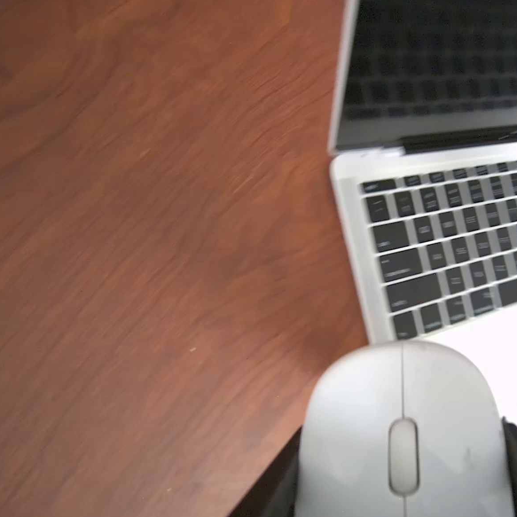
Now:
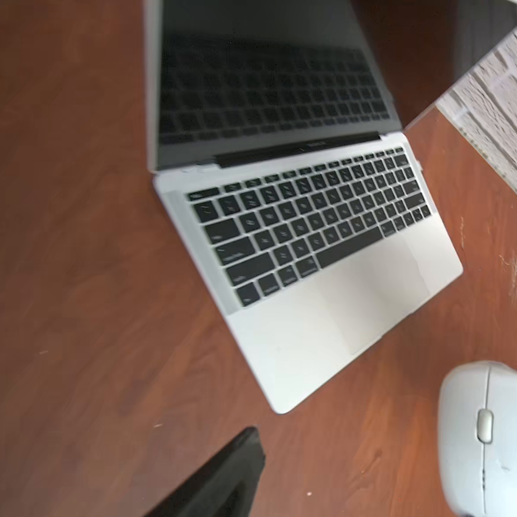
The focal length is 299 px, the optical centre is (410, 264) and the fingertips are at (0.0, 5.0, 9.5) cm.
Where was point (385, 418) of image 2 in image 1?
out of view
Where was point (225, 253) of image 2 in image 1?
[389, 266]
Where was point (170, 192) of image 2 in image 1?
[345, 179]
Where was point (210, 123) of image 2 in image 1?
[403, 95]
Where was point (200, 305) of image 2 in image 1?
[349, 328]
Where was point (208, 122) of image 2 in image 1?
[401, 94]
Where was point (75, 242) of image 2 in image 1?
[244, 227]
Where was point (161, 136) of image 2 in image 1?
[345, 109]
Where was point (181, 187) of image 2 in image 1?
[357, 174]
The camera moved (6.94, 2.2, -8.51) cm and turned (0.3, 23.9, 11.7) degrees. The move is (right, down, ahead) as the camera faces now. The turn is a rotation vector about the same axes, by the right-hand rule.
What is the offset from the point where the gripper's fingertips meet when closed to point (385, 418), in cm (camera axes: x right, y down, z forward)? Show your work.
In image 1: out of view, so can't triangulate
Estimated depth ≈ 33.0 cm
Right of the camera ≈ -2.7 cm
Down from the camera ≈ 15.8 cm
Offset = (right, down, depth) - fingertips = (-2.7, 15.8, 33.0) - (0.0, 5.0, 9.5) = (-2.7, 10.8, 23.5) cm
Between the fingers? no
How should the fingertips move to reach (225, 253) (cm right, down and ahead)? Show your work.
In image 1: (389, 266)
Lens distortion: small
With the camera's turn undone = (389, 266) rotated by (-0.3, -23.9, -11.7) degrees = (254, 287)
Disparity in y = 287 - 253 = 34 px
Pixels from centre = 287 - 264 = 23 px
Depth = (focal length · move down - pixels from centre · move ahead) / disparity = (299 · 2.2 - 23 · (-8.51)) / 34 = (657.8 - (-195.73)) / 34 = 853.53 / 34 = 25.1 cm
Right of the camera = (x - centre x) · depth / focal length = (225 - 410) · 25.1 / 299 = -15.5 cm
Down from the camera = (y - centre y) · depth / focal length = (253 - 264) · 25.1 / 299 = -0.9 cm
Offset = (right, down, depth) - fingertips = (-15.5, -0.9, 25.1) - (0.0, 5.0, 9.5) = (-15.5, -5.9, 15.6) cm
Between the fingers? no
